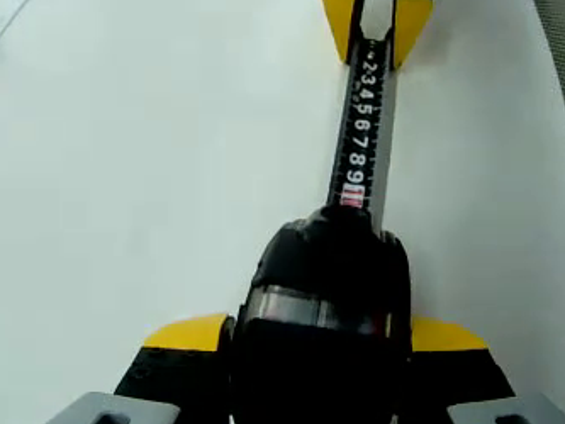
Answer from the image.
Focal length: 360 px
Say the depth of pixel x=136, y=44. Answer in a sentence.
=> Relative to the camera, pixel x=136, y=44 sits at a depth of 25.3 centimeters.
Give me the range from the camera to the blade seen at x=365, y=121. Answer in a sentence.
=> The blade seen at x=365, y=121 lies at roughly 19.2 centimeters from the camera.
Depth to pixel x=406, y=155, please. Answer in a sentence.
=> From the lens, pixel x=406, y=155 is about 19.0 centimeters away.
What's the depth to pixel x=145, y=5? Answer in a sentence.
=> The camera's distance to pixel x=145, y=5 comes out to 27.2 centimeters.
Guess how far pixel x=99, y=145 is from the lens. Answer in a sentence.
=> The camera is separated from pixel x=99, y=145 by 22.3 centimeters.
